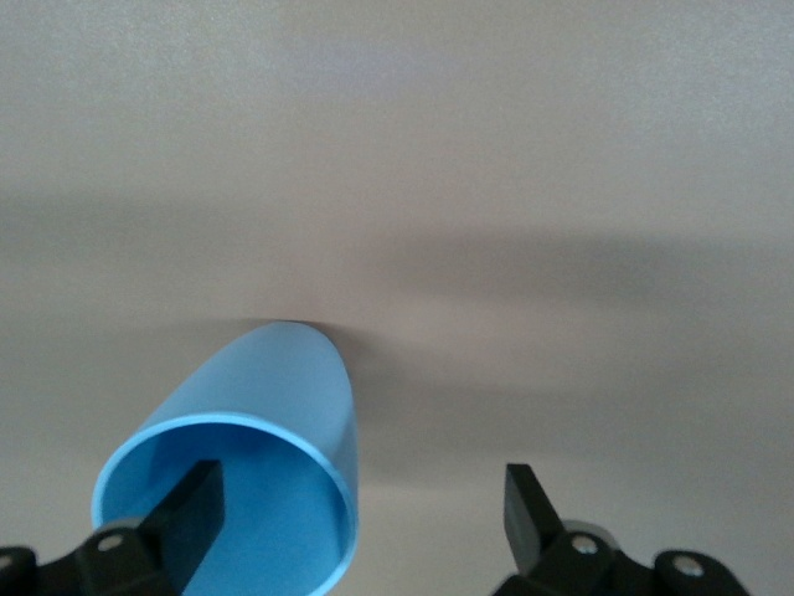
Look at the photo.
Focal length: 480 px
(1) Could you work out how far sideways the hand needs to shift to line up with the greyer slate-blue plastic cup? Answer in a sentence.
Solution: The lateral move that lines the hand up with the greyer slate-blue plastic cup is 29 millimeters left.
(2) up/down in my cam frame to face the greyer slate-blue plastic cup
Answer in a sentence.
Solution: To be aimed dead at the greyer slate-blue plastic cup, I should move in my camera view up.
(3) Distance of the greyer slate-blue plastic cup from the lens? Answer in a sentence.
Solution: By my estimate, the greyer slate-blue plastic cup is 140 millimeters from the camera.
